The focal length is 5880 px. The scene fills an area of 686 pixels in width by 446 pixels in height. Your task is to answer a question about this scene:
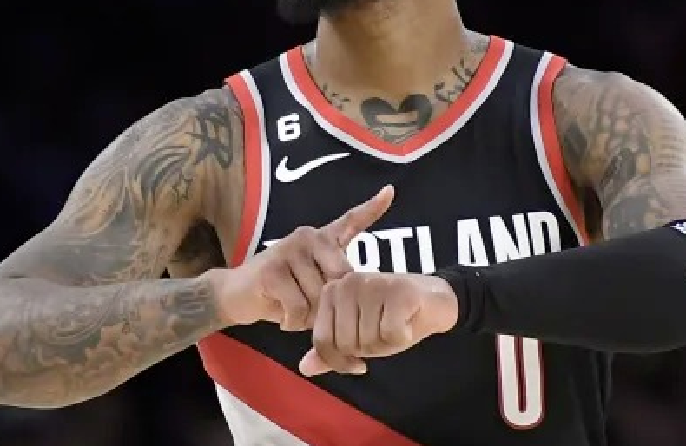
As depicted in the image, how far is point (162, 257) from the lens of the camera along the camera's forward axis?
28.3 ft

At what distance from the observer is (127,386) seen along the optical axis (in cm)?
2245

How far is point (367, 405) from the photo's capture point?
27.6 ft

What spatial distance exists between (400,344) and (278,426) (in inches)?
41.6

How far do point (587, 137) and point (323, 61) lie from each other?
0.48m

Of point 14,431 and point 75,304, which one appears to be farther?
point 14,431

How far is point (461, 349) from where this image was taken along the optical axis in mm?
8423

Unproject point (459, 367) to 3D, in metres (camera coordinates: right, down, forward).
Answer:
(0.17, 0.21, 8.42)

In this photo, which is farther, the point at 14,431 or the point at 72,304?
the point at 14,431

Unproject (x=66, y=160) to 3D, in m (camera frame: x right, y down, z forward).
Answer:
(-1.13, -0.26, 24.05)

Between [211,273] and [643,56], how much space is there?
16.6 metres

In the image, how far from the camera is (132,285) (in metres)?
7.98

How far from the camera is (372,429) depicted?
27.5 ft

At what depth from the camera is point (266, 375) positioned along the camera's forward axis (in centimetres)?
850

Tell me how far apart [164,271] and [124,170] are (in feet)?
0.91

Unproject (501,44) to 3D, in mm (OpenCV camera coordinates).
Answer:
(243, -275, 9043)

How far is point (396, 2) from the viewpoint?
8840mm

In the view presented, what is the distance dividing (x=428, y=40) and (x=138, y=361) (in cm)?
118

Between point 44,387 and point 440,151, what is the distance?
3.01ft

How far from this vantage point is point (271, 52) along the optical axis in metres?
24.4

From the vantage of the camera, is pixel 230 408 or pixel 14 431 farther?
pixel 14 431
